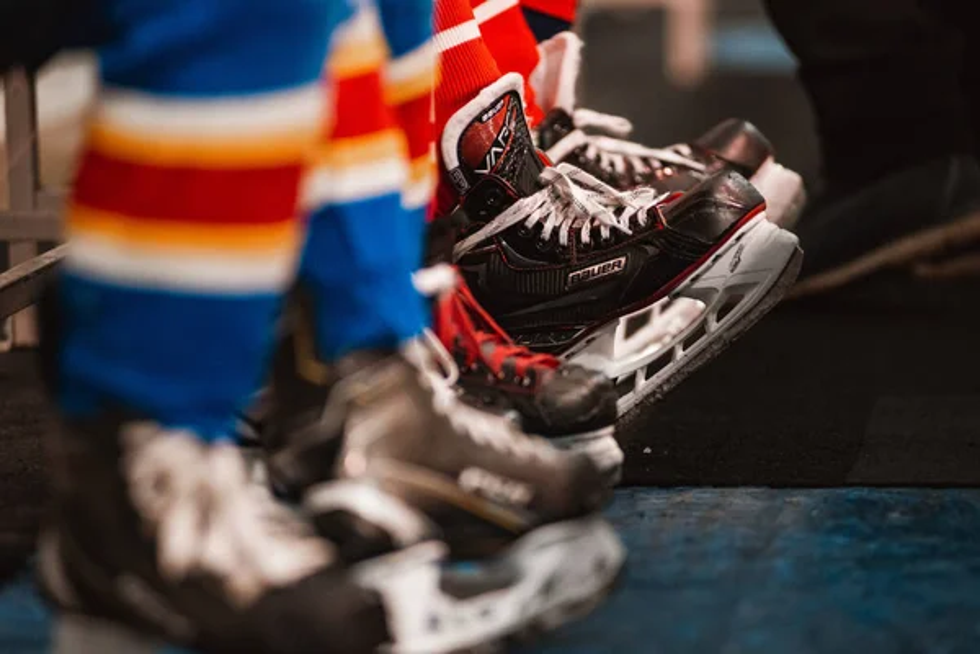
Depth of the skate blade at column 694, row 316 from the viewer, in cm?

195.2 cm

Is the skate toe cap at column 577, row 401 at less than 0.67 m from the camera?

no

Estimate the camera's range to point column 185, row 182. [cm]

128.0 cm

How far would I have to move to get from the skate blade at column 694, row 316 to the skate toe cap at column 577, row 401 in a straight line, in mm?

311 mm

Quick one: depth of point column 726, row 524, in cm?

168.7 cm

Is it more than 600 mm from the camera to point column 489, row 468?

yes

